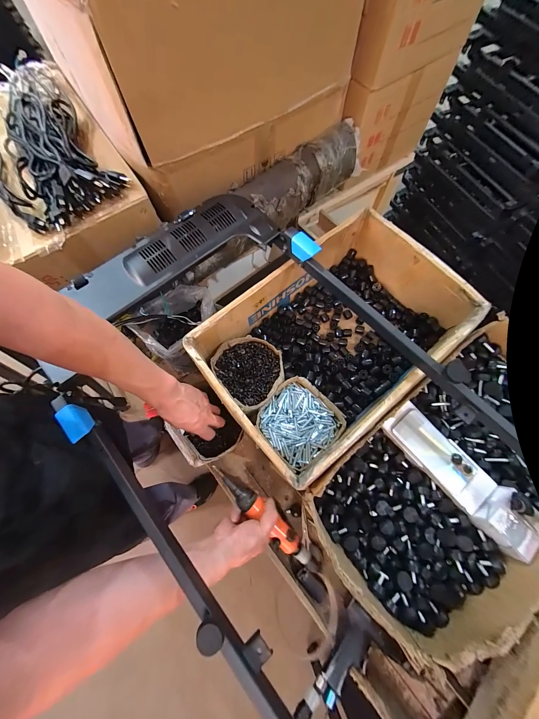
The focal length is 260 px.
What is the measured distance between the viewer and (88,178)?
18.50 inches

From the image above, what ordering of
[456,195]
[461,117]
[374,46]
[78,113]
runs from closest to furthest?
[374,46], [78,113], [461,117], [456,195]

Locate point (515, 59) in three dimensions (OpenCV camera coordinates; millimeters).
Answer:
(779, -952, 810)

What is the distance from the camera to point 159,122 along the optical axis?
1.551 ft

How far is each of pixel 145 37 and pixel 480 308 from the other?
0.704m

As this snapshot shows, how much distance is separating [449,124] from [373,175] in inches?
19.13

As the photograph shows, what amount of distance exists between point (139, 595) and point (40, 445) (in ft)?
1.126

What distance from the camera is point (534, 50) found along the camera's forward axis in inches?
30.49

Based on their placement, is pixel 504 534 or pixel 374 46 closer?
pixel 504 534

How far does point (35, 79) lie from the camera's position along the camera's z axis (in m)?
0.592

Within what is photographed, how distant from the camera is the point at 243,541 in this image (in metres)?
0.428

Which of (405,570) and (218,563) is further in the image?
(405,570)

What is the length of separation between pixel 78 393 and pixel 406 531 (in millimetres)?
640

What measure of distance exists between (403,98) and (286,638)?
1.758 m

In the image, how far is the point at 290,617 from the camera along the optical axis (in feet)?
3.271

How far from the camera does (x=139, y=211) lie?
51.4 centimetres

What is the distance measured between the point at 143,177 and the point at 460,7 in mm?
797

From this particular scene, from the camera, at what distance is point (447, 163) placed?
3.504 ft

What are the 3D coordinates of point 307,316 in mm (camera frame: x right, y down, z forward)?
(102, -115, 680)

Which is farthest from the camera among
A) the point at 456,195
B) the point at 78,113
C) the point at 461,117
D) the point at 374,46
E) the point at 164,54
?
the point at 456,195

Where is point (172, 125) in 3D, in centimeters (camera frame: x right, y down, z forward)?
(-18.2, -43.9, 48.0)

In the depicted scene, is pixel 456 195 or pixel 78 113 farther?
pixel 456 195

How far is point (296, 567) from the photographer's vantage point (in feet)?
1.805
